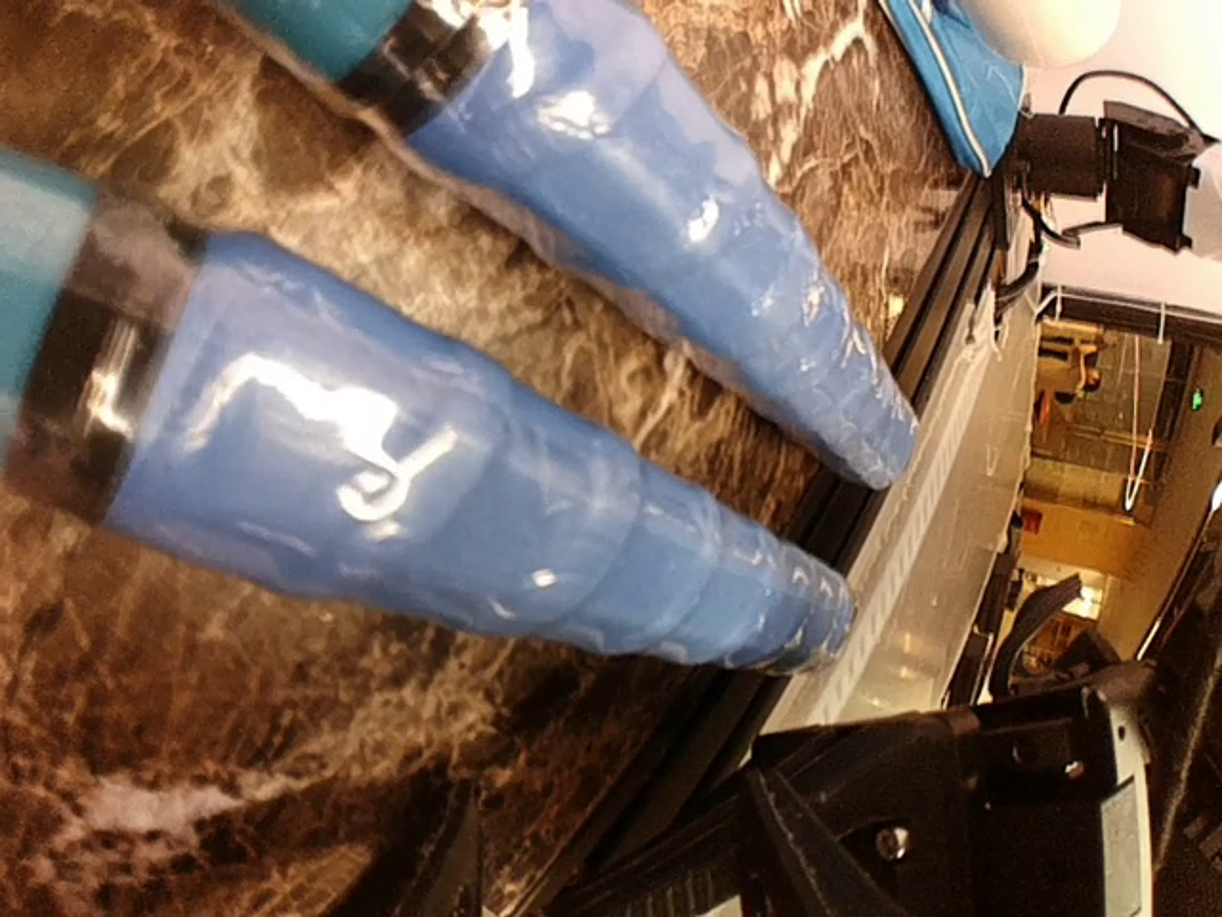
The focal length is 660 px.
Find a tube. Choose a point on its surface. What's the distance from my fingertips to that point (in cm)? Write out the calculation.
Where the fingertips would meet: at (610, 808), depth: about 9.2 cm
Tube: at (218, 402), depth: about 3.5 cm
Forward = object depth - fingertip depth = 3.5 - 9.2 = -5.7 cm
Right of the fingertips: about -2.5 cm
Down from the fingertips: about -5.8 cm
Distance = sqrt(forward^2 + right^2 + down^2) = sqrt((-5.7)^2 + (-2.5)^2 + (-5.8)^2) = 8.5 cm
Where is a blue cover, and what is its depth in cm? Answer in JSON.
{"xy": [974, 86], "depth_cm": 19.9}
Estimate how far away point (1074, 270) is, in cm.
56.4
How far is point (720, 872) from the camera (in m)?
0.083
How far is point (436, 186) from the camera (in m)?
0.071
